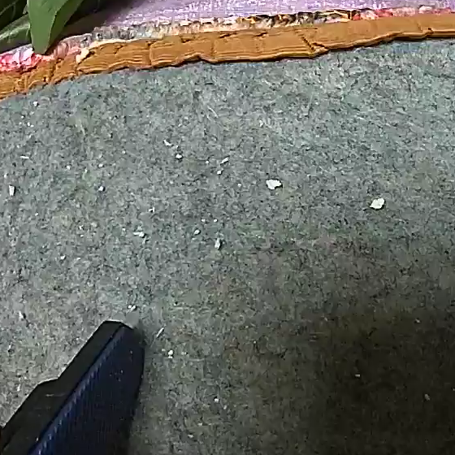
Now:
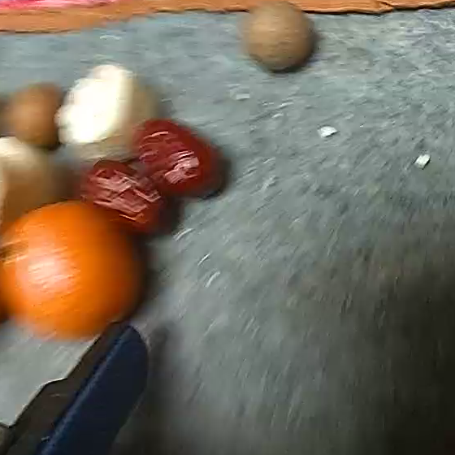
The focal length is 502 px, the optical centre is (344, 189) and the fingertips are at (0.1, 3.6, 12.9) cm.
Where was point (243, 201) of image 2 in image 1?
[192, 266]
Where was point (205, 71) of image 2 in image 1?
[138, 132]
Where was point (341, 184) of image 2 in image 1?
[295, 238]
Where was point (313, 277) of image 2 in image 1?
[279, 341]
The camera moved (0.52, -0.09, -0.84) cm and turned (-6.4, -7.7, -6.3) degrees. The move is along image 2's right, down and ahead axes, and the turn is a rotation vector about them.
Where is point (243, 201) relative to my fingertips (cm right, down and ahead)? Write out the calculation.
In image 1: (192, 266)
Lens distortion: too large to triangulate
Depth by eye ≈ 14.0 cm
Right of the camera = (x − centre x) × depth / focal length = (243 − 344) × 14.0 / 502 = -2.8 cm
Down from the camera = (y − centre y) × depth / focal length = (201 − 189) × 14.0 / 502 = 0.3 cm
From the fingertips = (right, down, depth) − fingertips = (-2.8, 0.3, 14.0) − (0.1, 3.6, 12.9) = (-2.9, -3.3, 1.1) cm
Between the fingers? no
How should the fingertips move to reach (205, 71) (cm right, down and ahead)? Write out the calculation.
In image 1: (138, 132)
Lens distortion: too large to triangulate
Depth by eye ≈ 16.4 cm
Right of the camera ≈ -4.8 cm
Down from the camera ≈ -4.1 cm
From the fingertips = (right, down, depth) − fingertips = (-4.8, -4.1, 16.4) − (0.1, 3.6, 12.9) = (-4.9, -7.7, 3.5) cm
Between the fingers? no
